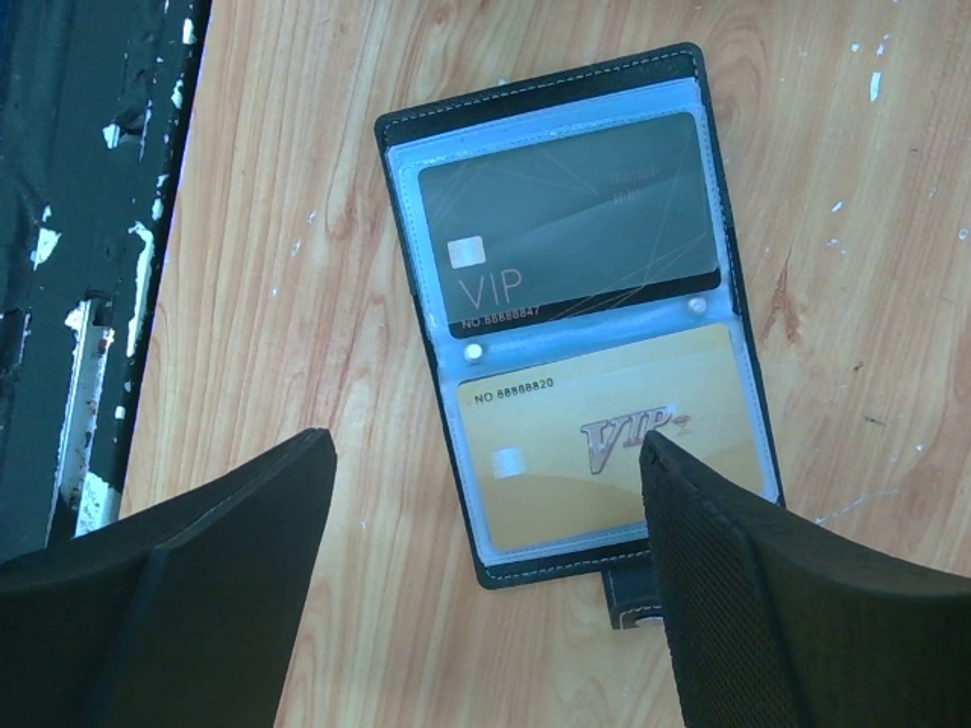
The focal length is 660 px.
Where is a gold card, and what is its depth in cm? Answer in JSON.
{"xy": [562, 416], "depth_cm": 20.1}
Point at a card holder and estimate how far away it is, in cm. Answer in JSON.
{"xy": [557, 181], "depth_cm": 19.8}
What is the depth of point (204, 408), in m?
0.222
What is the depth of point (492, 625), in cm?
22.4
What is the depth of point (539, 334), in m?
0.203
